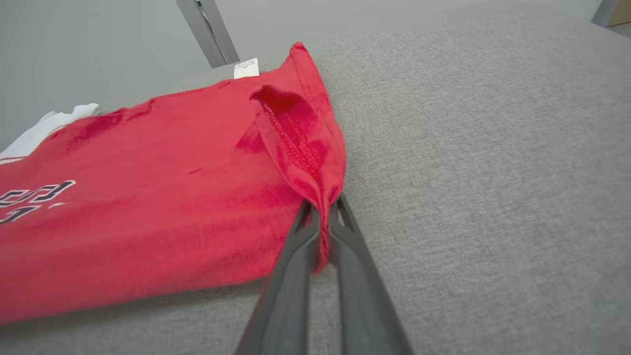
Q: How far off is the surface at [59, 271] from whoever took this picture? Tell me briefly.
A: The range from the camera to the surface at [59, 271] is 5 in.
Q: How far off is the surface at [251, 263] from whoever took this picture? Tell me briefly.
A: The range from the camera to the surface at [251, 263] is 5 in.
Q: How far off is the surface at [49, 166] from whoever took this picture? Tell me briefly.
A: The range from the camera to the surface at [49, 166] is 8 in.
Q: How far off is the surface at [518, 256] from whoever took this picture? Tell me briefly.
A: The range from the camera to the surface at [518, 256] is 4 in.
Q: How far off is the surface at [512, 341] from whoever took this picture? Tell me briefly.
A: The range from the camera to the surface at [512, 341] is 4 in.
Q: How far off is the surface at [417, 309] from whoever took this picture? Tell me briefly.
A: The range from the camera to the surface at [417, 309] is 4 in.
